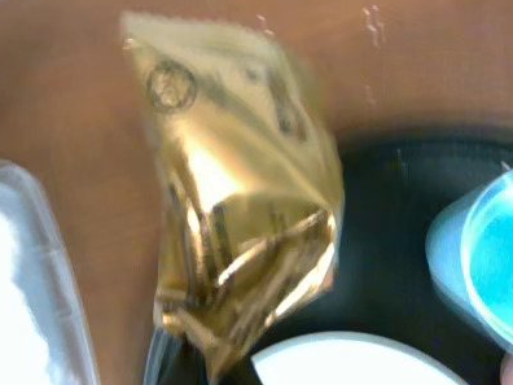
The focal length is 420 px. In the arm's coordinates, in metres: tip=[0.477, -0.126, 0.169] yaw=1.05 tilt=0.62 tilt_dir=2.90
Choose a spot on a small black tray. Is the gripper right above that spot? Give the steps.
Small black tray: at (412, 170)
Where the gripper would land: (267, 286)
Gap right in the image ~ 0.090 m
Gap up in the image ~ 0.071 m
Image right, in the arm's axes = (cos(yaw), sin(yaw)) = (cos(1.05), sin(1.05)) = (0.498, 0.867)
Image up, in the arm's axes = (-sin(yaw), cos(yaw)) = (-0.867, 0.498)
Move = gap right * image right + gap up * image up = 0.090 * (0.498, 0.867) + 0.071 * (-0.867, 0.498) = (-0.017, 0.113) m
New position = tip + move = (0.477, -0.126) + (-0.017, 0.113) = (0.460, -0.013) m
Distance to move = sqrt((-0.017)**2 + 0.113**2) = 0.114 m
Lined up (within 0.02 m)? 0.114 >= 0.02, so no
